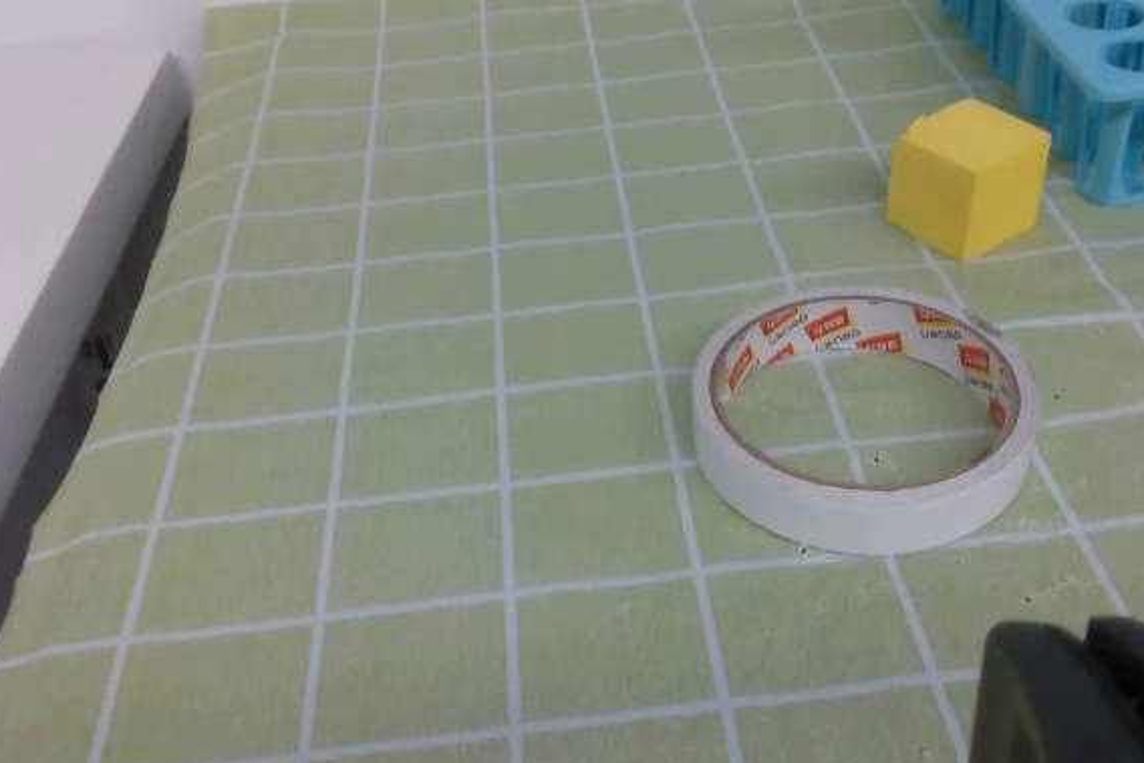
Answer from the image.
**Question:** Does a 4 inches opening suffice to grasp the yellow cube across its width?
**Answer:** Yes.

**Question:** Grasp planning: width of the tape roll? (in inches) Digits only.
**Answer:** 4

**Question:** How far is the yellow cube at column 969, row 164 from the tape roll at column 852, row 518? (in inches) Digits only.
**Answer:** 6

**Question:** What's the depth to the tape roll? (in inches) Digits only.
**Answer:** 13

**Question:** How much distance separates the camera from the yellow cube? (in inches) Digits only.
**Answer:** 16

